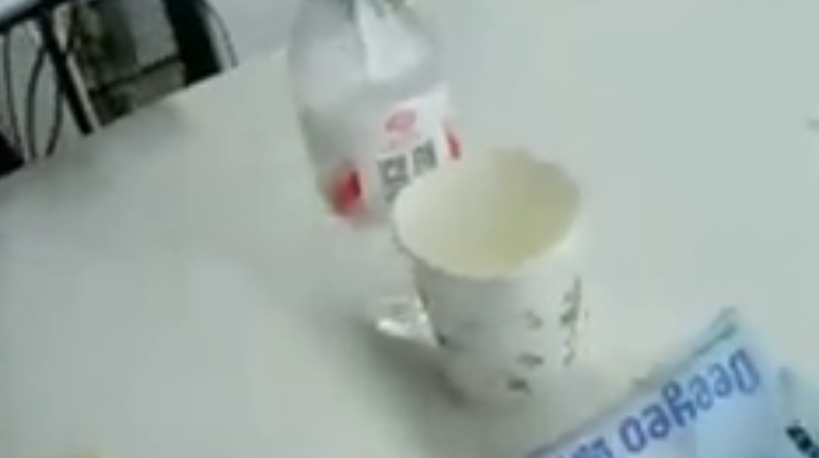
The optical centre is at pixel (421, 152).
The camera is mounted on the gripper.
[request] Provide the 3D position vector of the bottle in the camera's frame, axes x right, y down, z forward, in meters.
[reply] (-0.031, -0.035, 0.263)
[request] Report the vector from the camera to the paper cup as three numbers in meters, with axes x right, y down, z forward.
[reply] (0.014, 0.023, 0.256)
